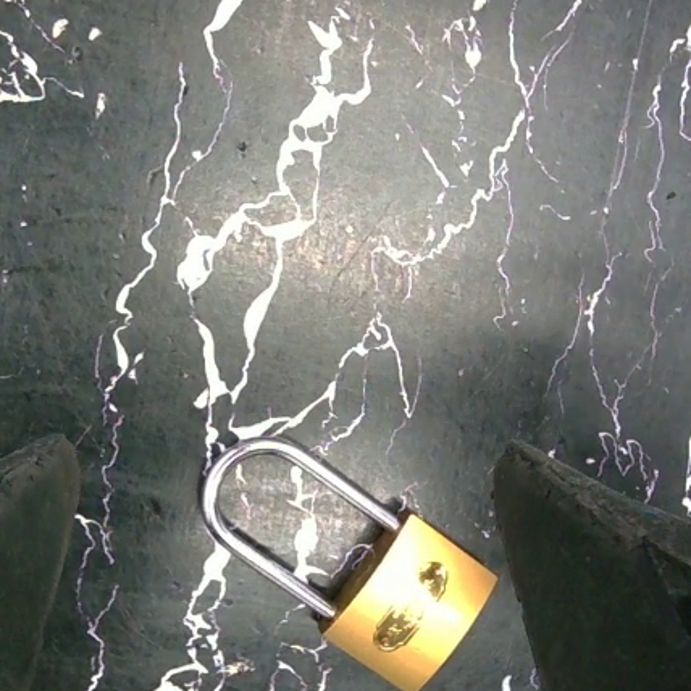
Query: Width of the padlock greater than 0.07 m?
Result: No.
Query: How long is the padlock please? Round it.
Result: The span of the padlock along its longest direction is 0.11 m.
Query: Range to the padlock? Round it.
Result: In this image, the depth of the padlock is roughly 0.26 m.
